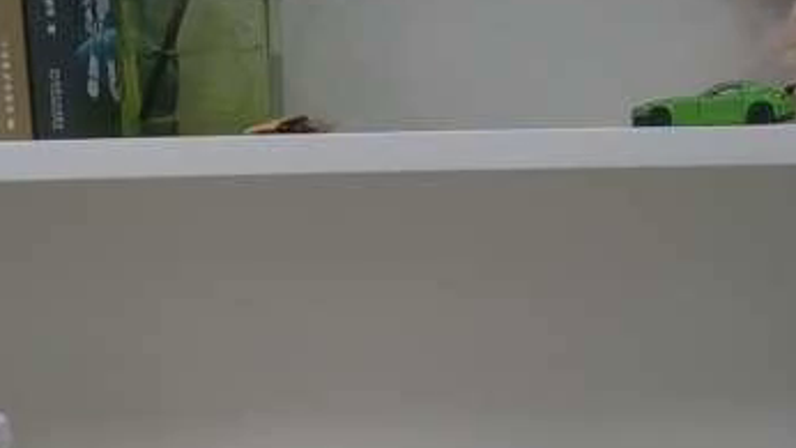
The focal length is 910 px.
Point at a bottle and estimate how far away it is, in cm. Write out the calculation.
Position in the image: (203, 37)
Edge pixels: (123, 35), (277, 31)
Span in pixels = √((277 - 123)² + (35 - 31)²) = 154 px
Actual span ≈ 8.9 cm
Distance = focal length × actual span / span in pixels = 910 × 8.9 / 154 = 52.6 cm
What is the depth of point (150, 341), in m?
0.677
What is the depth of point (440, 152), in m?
0.417
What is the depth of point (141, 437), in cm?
69.1
